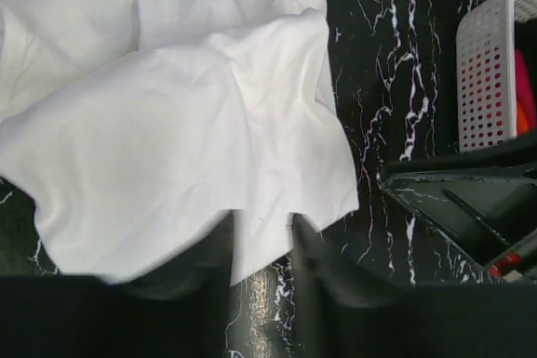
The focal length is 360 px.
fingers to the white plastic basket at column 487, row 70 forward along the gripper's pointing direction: 31.2 centimetres
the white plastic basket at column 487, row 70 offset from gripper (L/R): 27.3 centimetres right
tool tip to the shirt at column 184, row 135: 10.8 centimetres
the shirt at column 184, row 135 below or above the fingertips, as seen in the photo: above
